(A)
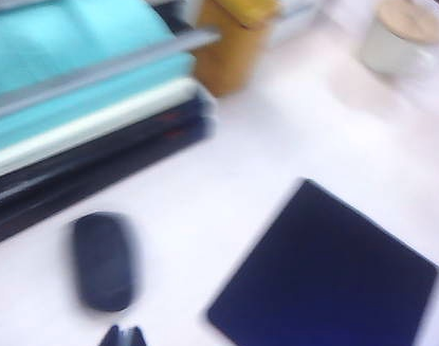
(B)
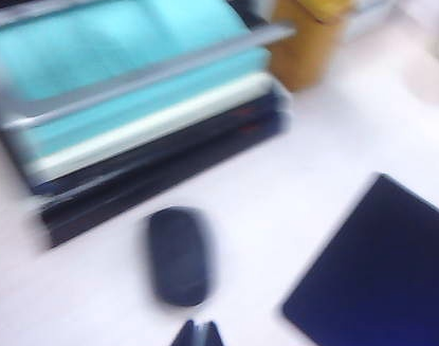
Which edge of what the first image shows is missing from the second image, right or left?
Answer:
right
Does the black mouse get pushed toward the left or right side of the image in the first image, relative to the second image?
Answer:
left
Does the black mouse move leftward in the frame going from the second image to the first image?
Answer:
yes
